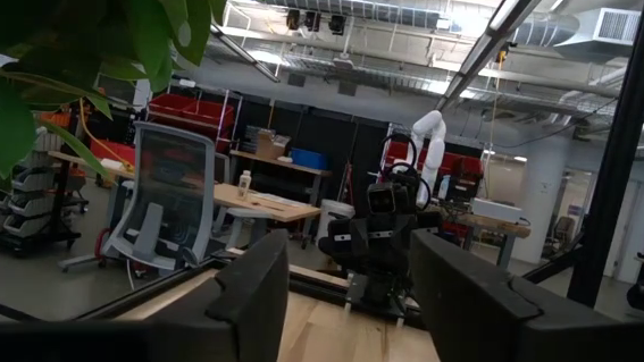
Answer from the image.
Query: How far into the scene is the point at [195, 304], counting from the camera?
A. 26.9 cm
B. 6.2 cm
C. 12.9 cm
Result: B
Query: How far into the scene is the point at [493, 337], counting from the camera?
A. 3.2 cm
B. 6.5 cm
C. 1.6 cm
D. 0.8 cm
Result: B
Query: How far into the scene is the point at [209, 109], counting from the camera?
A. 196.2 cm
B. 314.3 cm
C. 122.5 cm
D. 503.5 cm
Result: D
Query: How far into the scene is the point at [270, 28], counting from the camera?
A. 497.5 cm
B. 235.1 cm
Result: A
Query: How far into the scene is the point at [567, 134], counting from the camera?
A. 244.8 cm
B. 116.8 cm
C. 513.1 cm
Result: C
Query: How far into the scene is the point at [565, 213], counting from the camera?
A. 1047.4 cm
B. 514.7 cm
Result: B
